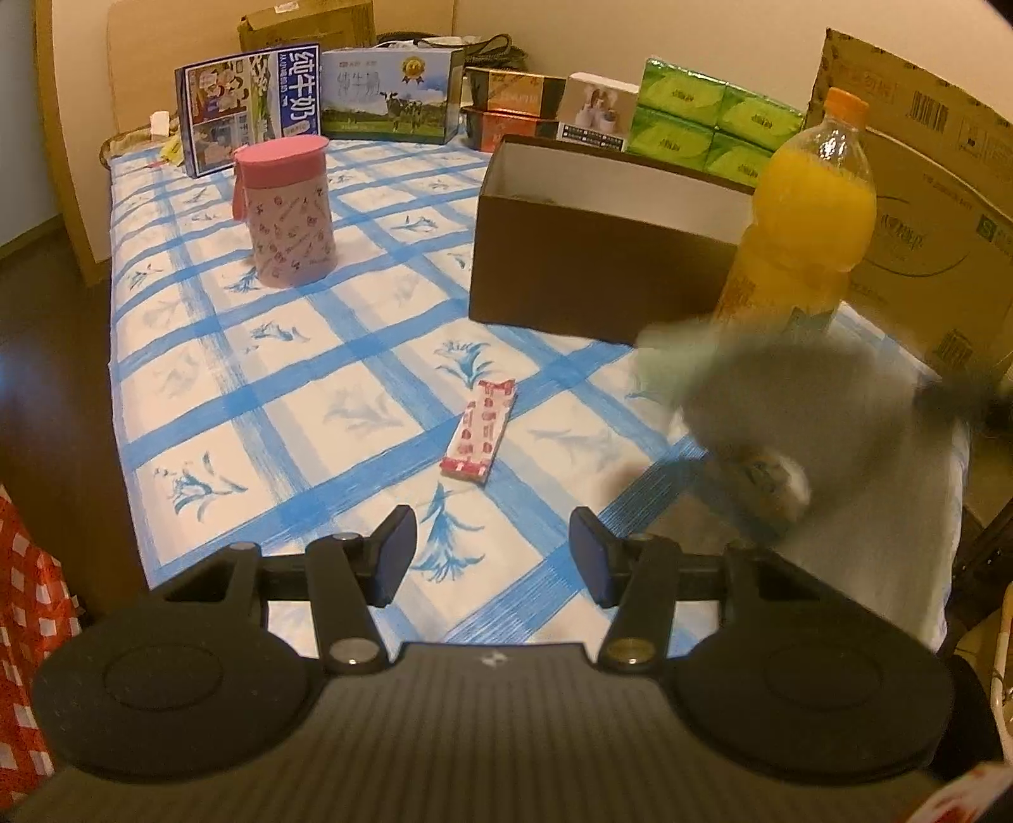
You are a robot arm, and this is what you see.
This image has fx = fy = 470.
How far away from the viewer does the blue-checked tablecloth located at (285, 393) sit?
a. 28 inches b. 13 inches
b.

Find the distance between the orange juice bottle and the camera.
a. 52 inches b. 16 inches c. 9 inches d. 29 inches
c.

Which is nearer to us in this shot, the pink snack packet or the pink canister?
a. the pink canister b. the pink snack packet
b.

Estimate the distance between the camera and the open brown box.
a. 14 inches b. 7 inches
a.

